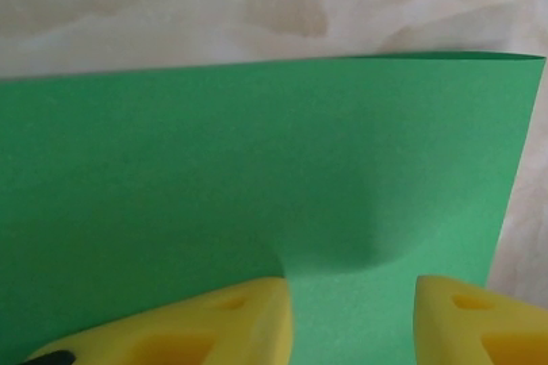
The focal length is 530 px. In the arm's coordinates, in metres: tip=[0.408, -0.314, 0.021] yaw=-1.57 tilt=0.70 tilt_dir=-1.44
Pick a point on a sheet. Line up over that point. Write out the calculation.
Sheet: at (191, 183)
Where the gripper would land: (329, 283)
Gap right in the picture ≈ -0.023 m
Gap up in the picture ≈ 0.029 m
Picture right, in the arm's axes = (cos(yaw), sin(yaw)) = (cos(-1.57), sin(-1.57)) = (0.001, -1.000)
Picture up, in the arm's axes = (-sin(yaw), cos(yaw)) = (1.000, 0.001)
Move = gap right × picture right + gap up × picture up = -0.023 × (0.001, -1.000) + 0.029 × (1.000, 0.001) = (0.029, 0.023) m
Target = tip + move = (0.408, -0.314) + (0.029, 0.023) = (0.437, -0.291) m
Distance to move = √(0.029² + 0.023²) = 0.037 m
Lined up before the move (within 0.02 m)? 0.037 ≥ 0.02, so no
